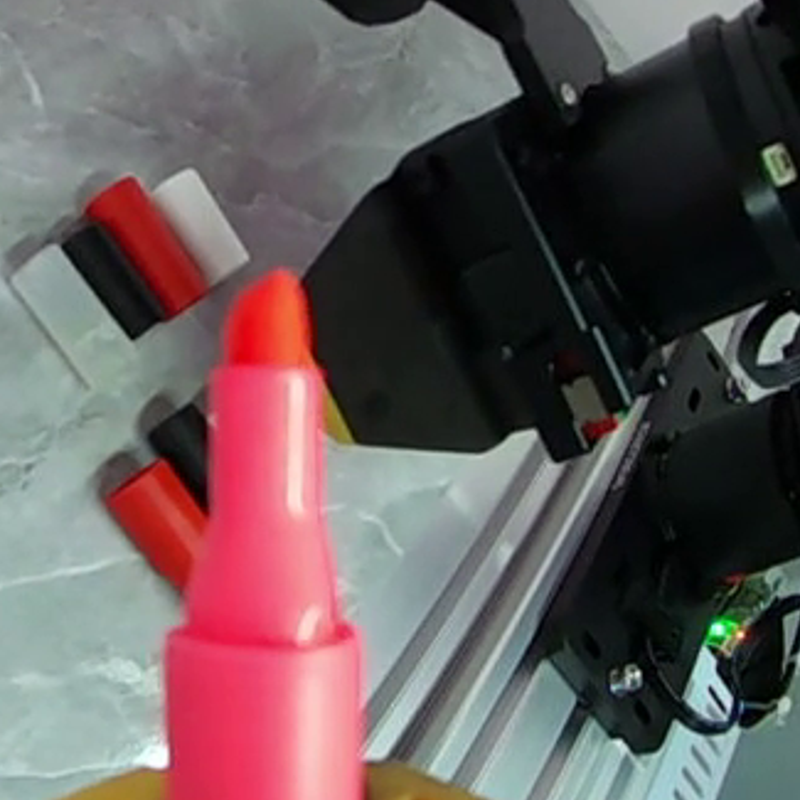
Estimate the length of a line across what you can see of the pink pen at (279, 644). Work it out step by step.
Real size ≈ 1.3 cm
Opposite edges: (168, 644), (360, 644)
Size in pixels = 360 − 168 = 192 px
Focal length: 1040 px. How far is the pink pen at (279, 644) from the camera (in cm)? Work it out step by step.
Depth = focal length × real size / size in pixels = 1040 × 1.3 / 192 = 7.0 cm
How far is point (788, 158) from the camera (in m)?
0.17
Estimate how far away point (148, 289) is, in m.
0.27
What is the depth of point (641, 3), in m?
0.57
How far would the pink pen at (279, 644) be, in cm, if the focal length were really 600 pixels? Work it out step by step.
Depth = focal length × real size / size in pixels = 600 × 1.3 / 192 = 4.1 cm
